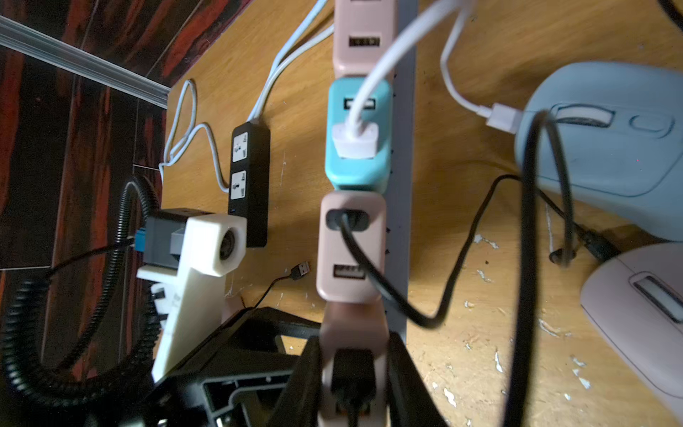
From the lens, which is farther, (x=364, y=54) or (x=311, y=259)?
(x=311, y=259)

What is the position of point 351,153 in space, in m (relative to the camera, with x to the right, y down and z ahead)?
(0.002, -0.021, 0.091)

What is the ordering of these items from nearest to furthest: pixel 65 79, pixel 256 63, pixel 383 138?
1. pixel 383 138
2. pixel 256 63
3. pixel 65 79

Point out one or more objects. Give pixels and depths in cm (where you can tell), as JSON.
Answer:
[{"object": "black plug", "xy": [350, 374], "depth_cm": 6.7}, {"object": "pink mouse", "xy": [635, 314]}, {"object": "blue wireless mouse", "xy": [610, 148], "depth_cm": 11.5}]

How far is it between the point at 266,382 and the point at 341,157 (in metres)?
0.11

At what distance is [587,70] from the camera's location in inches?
5.09

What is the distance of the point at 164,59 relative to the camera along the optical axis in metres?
0.56

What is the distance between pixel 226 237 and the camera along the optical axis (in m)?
0.14

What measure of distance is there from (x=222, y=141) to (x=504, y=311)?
17.74 inches

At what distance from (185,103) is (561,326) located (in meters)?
0.69

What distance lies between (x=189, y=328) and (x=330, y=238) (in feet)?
0.35

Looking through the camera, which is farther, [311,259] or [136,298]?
[136,298]

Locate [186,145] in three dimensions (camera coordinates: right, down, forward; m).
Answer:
(-0.335, -0.129, 0.500)

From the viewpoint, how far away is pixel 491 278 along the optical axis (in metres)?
0.17

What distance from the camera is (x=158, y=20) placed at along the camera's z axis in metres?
0.46

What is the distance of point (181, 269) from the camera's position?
0.422 ft

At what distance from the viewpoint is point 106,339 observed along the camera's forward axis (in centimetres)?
53.0

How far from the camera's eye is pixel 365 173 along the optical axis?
9.2 cm
